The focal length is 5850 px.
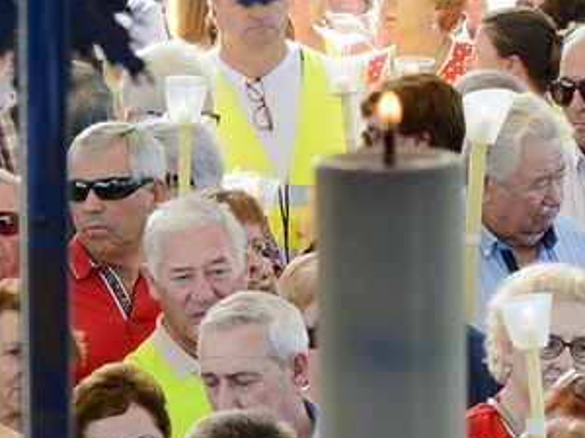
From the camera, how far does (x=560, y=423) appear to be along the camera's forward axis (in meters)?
12.5

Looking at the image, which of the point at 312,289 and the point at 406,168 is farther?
the point at 312,289

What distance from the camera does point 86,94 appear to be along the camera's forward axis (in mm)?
17145

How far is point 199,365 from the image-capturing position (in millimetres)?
12900

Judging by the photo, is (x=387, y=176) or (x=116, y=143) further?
(x=116, y=143)

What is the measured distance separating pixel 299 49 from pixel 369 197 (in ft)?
45.6

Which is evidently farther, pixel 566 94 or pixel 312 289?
pixel 566 94

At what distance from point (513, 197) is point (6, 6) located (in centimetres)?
1133

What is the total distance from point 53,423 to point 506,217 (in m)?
11.6

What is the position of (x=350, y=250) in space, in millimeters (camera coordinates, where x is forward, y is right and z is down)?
(3929, 39, 21)

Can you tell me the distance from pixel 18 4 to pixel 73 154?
11110 millimetres

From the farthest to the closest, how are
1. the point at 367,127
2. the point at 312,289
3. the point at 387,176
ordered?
1. the point at 367,127
2. the point at 312,289
3. the point at 387,176

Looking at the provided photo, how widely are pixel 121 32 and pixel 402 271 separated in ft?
1.54

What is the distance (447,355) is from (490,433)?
9244mm

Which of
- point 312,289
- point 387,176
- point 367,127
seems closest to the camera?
point 387,176

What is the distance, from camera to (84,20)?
432cm

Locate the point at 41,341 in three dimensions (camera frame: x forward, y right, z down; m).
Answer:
(4.18, -0.18, 0.09)

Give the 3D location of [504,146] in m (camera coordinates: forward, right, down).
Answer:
(15.69, 0.57, -0.19)

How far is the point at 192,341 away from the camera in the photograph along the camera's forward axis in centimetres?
1418

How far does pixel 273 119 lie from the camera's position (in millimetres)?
17568

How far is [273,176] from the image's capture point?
57.8 feet

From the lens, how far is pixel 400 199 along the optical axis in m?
3.90

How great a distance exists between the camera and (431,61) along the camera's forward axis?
19.2m
